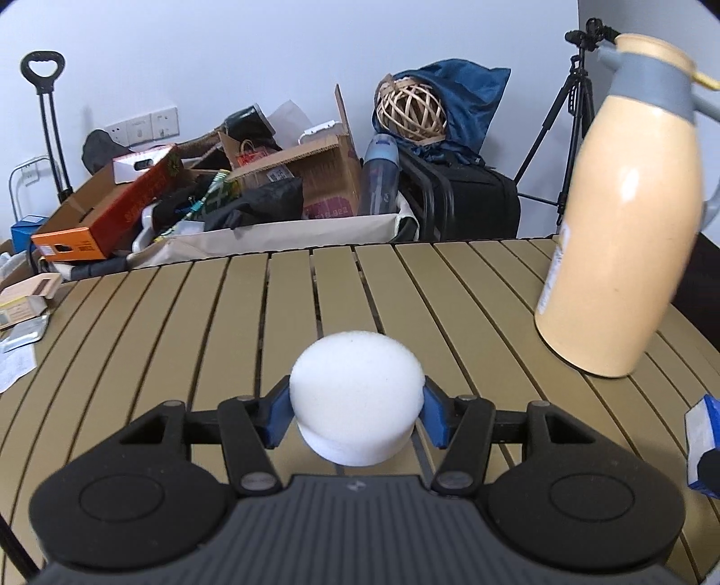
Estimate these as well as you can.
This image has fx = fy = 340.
Q1. Quick one: depth of the white round foam sponge near [356, 387]?
A1. 125 mm

Q2. The tall cream thermos jug near [626, 216] or the slatted tan table near [225, 324], farther from camera?
A2. the slatted tan table

Q3. Find how much deeper the spot at pixel [235, 35] is than the spot at pixel [402, 216] in this image.
A3. 150 mm

Q4. I want the one farther from the camera, the spot at pixel [392, 385] or the spot at pixel [626, 396].
A4. the spot at pixel [626, 396]

Q5. Between the white round foam sponge near [356, 387] and the spot at pixel [392, 385], how far is it?
A5. 14 mm

Q6. Next: the spot at pixel [138, 205] or the spot at pixel [592, 228], which is closer to the camera?
A6. the spot at pixel [592, 228]

Q7. Can you tell how far the spot at pixel [128, 340] is from the camera?
A7. 317 mm

